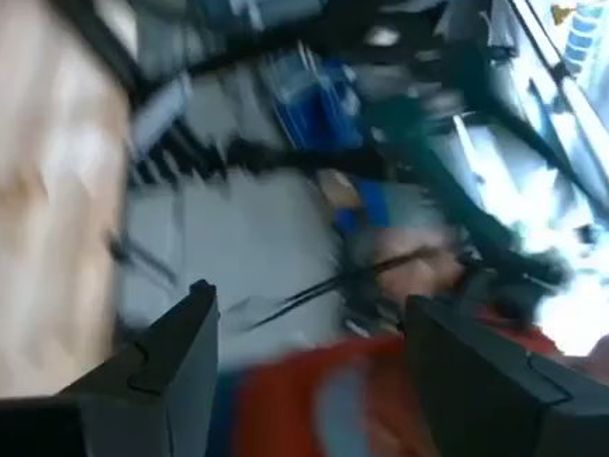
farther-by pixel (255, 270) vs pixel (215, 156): 2.493 metres
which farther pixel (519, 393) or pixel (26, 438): Pixel (519, 393)
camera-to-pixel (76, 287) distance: 0.513 metres
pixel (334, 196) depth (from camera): 5.938 metres
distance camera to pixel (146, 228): 2.254 metres
